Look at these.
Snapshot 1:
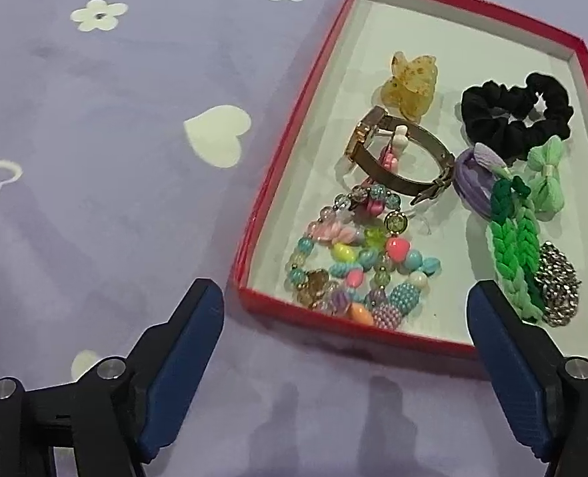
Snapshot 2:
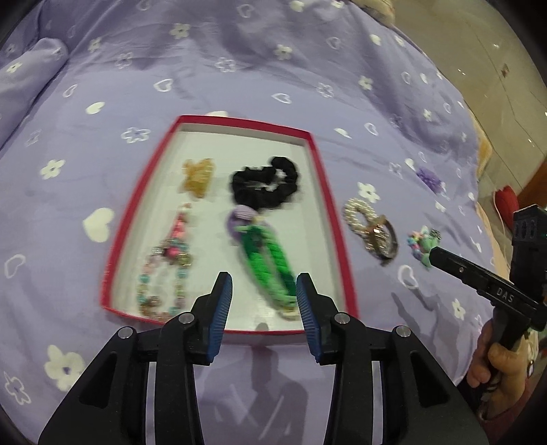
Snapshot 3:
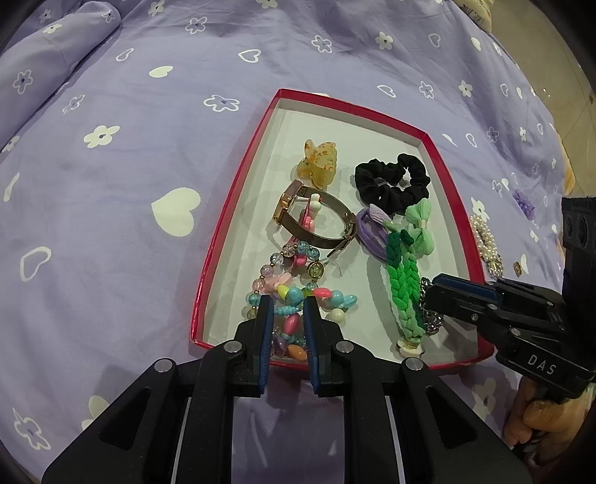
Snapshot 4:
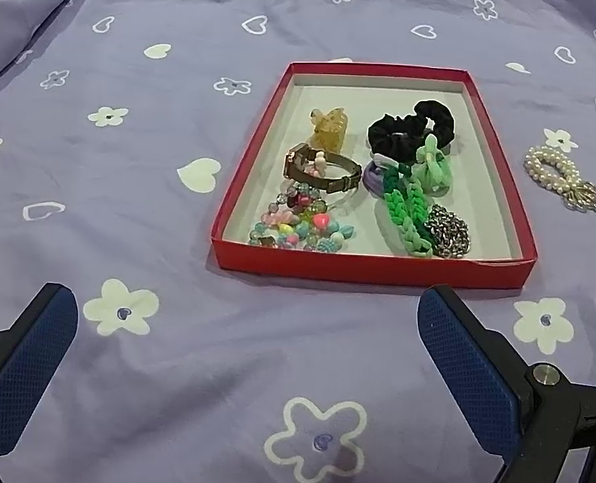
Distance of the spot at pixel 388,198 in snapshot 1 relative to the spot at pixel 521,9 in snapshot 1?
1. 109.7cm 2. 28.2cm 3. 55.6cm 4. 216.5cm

2

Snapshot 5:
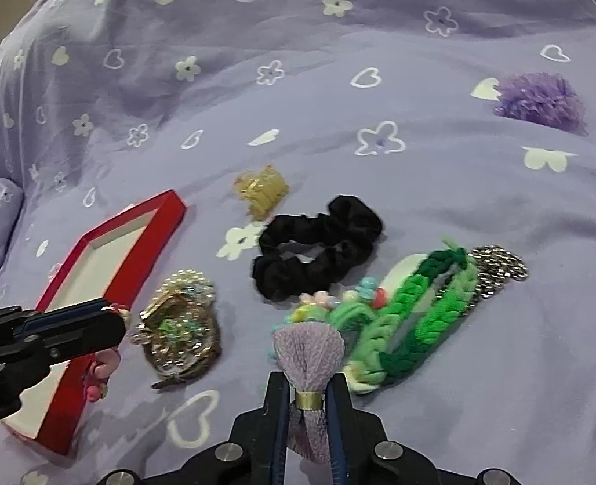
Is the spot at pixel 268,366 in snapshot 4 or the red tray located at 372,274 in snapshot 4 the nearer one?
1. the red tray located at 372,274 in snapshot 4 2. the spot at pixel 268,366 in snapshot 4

2

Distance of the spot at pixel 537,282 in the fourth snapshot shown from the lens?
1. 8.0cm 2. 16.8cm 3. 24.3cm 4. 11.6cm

3

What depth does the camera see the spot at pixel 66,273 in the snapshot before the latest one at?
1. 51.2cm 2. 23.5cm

2

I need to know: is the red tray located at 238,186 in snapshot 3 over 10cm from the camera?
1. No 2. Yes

2

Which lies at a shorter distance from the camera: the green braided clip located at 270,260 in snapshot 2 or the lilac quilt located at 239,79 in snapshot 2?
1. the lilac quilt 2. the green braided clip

2

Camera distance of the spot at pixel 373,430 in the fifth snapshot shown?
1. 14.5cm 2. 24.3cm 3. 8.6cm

3

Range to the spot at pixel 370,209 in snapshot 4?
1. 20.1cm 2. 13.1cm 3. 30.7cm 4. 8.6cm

3

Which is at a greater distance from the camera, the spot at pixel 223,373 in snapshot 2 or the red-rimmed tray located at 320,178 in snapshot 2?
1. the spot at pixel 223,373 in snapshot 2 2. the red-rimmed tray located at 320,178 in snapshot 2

2

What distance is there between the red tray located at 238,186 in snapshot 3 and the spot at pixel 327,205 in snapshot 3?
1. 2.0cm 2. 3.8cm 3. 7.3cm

3

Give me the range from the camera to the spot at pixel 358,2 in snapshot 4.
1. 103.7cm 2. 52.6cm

2

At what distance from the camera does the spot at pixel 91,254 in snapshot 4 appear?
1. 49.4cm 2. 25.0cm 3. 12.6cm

2

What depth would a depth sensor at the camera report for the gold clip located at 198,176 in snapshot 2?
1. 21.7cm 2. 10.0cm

1

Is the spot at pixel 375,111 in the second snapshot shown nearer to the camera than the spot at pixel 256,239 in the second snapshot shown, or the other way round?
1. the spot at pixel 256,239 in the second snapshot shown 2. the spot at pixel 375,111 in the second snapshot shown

1

